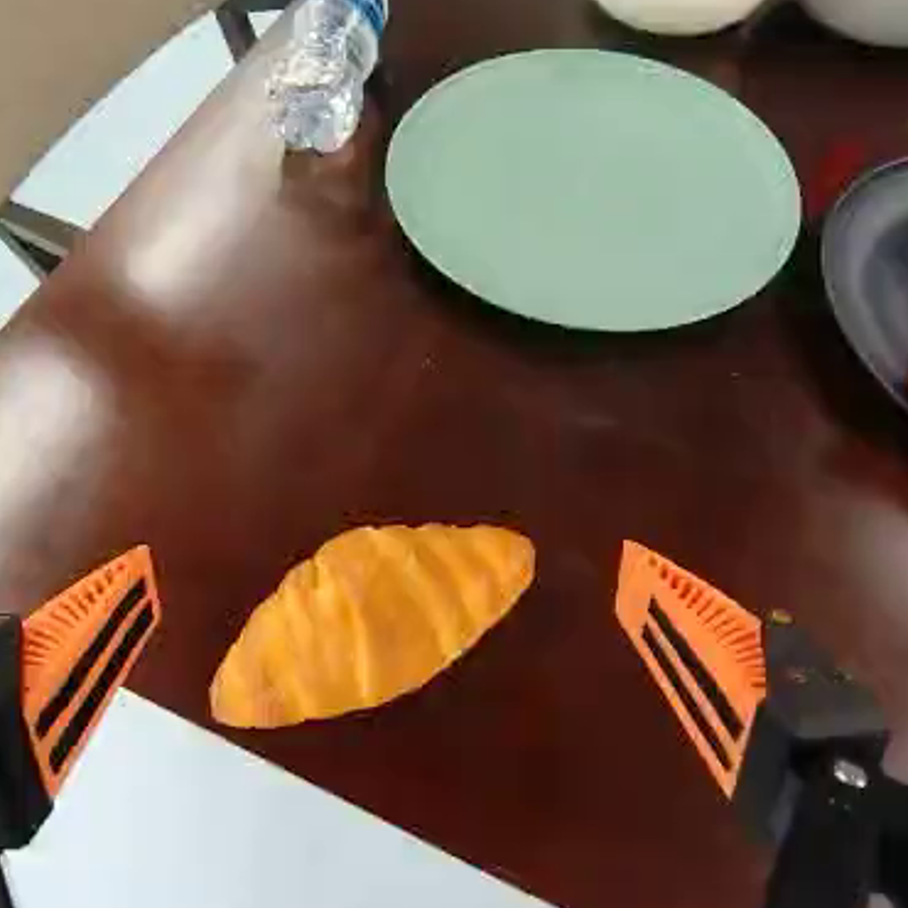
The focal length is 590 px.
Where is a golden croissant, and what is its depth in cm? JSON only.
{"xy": [374, 624], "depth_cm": 22.2}
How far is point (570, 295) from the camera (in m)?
0.34
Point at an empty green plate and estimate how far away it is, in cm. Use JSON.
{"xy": [592, 192], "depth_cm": 38.4}
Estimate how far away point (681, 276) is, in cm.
34.6
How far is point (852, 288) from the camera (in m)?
0.33
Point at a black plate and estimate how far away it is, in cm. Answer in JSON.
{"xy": [879, 285], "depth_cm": 33.8}
